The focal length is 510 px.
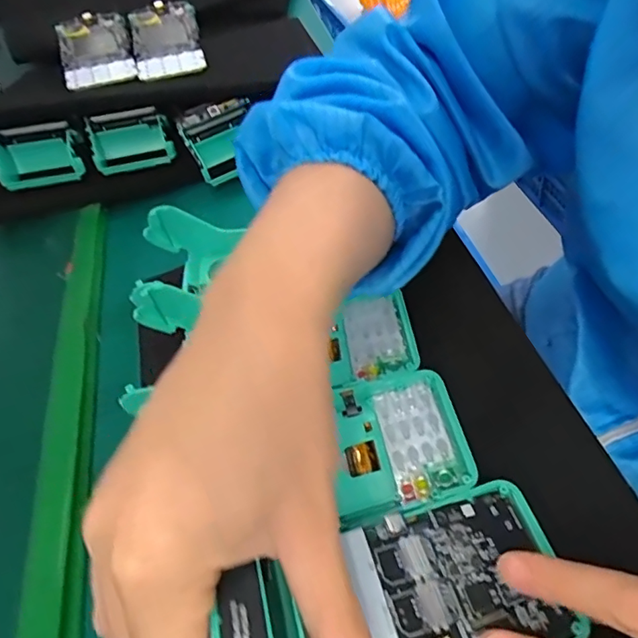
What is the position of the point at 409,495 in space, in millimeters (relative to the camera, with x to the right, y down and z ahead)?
(49, 92, 271)

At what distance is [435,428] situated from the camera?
0.289 meters

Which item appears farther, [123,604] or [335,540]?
[335,540]

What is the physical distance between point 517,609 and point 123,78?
1.729ft

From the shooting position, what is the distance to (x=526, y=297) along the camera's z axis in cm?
47.3

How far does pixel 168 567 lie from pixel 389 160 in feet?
0.602

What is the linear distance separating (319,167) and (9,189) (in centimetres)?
35.4

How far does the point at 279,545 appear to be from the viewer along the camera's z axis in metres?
0.173

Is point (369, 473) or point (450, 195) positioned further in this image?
point (369, 473)

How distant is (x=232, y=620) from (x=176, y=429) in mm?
60

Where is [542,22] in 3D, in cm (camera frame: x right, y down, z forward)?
(11.2, -14.8, 23.5)

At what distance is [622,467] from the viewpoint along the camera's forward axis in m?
0.293

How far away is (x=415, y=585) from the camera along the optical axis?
22.7 centimetres

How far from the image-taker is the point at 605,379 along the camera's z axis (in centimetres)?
32.0

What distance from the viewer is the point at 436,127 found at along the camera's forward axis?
256 mm

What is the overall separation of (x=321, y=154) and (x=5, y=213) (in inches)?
13.78

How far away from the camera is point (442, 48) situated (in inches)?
10.41

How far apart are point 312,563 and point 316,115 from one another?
18.6 cm

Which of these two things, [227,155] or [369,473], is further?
[227,155]

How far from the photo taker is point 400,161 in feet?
0.768

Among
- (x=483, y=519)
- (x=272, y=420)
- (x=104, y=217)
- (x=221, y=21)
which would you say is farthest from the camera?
(x=221, y=21)

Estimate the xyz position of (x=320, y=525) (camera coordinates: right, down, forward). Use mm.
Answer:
(1, 70, 178)

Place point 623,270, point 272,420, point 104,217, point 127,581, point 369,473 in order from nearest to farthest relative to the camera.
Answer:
1. point 127,581
2. point 272,420
3. point 623,270
4. point 369,473
5. point 104,217
